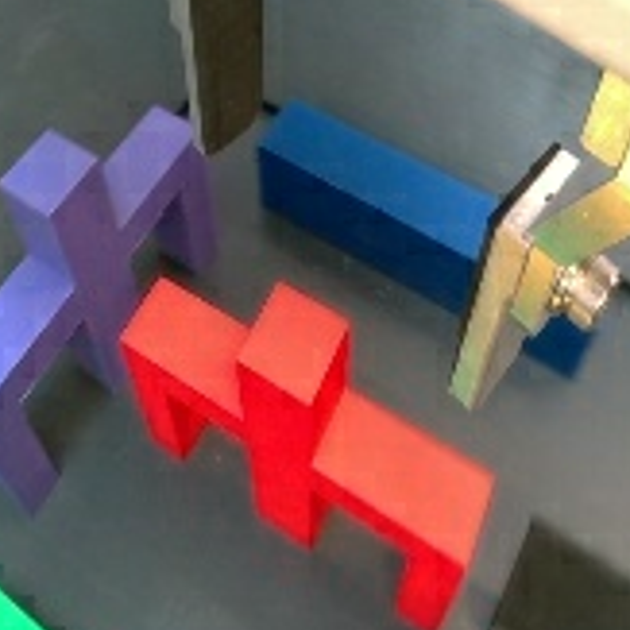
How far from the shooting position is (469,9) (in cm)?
36.4

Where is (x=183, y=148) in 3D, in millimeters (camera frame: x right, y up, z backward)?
(-67, 63, -309)

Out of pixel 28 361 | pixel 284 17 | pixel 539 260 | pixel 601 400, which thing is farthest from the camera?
pixel 284 17

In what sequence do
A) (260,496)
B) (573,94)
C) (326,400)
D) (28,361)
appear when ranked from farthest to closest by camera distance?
(573,94)
(260,496)
(28,361)
(326,400)

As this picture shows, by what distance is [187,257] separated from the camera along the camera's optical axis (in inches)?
13.78

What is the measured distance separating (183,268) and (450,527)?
8.14 inches

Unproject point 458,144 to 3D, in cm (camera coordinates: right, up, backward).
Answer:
(8.8, 7.8, -37.7)

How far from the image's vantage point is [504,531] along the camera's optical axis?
287 mm

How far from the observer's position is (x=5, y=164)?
33.4 centimetres

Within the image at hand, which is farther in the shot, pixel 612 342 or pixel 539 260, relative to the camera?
pixel 612 342

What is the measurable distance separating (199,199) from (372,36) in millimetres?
141

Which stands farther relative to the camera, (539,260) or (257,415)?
(257,415)

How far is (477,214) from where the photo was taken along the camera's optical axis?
329mm

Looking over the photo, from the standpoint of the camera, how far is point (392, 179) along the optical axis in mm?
342

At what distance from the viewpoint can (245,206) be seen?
38.3 cm

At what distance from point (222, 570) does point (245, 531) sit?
0.057 feet

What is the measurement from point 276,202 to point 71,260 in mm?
145

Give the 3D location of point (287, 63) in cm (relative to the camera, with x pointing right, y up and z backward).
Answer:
(-1.8, 12.6, -41.2)

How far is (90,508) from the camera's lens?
0.29m

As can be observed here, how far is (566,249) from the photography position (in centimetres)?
10.8

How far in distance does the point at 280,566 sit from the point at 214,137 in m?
0.17

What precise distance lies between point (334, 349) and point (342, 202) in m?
0.14

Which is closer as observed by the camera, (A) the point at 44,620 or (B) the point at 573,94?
(A) the point at 44,620
